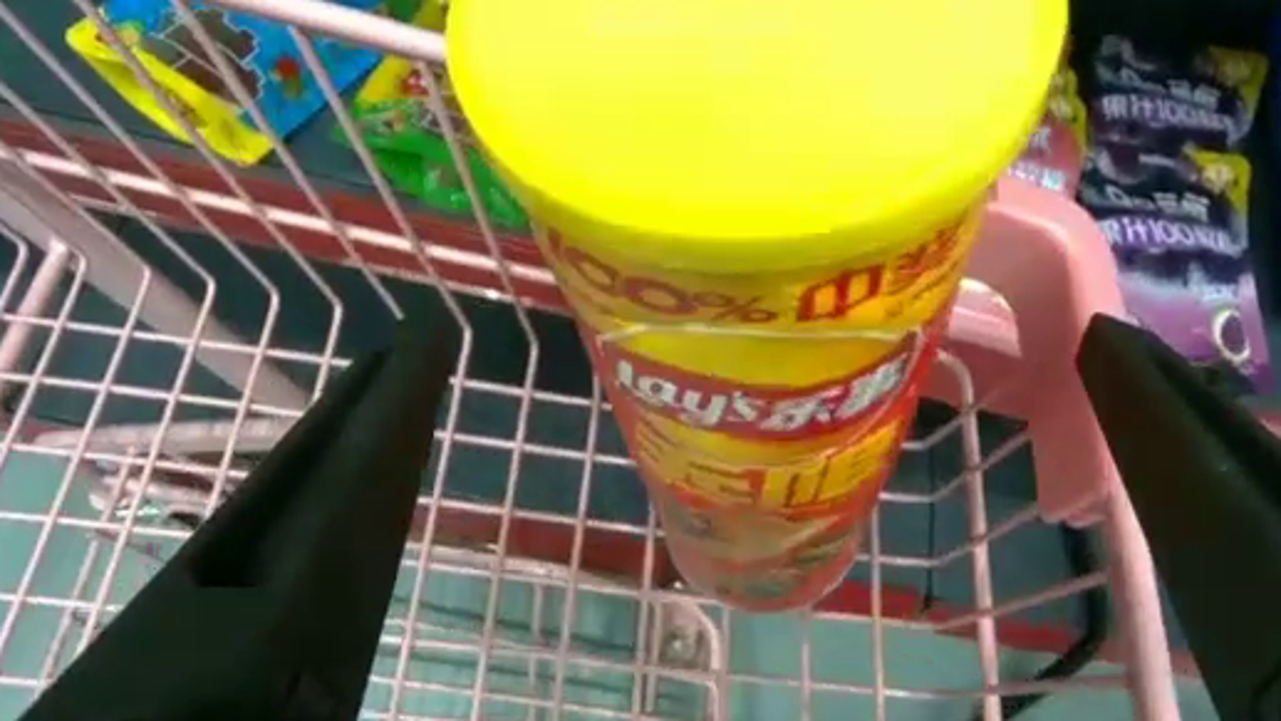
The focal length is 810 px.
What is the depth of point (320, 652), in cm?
8.3
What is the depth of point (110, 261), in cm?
36.8
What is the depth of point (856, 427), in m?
0.13
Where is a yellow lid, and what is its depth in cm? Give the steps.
Pixel: (751, 80)
Opposite edges: (459, 94), (1044, 94)
Span in the image = 1044 - 459 = 585 px
Real span ≈ 6.4 cm
Distance = focal length · real span / span in the image = 810 · 6.4 / 585 = 8.9 cm
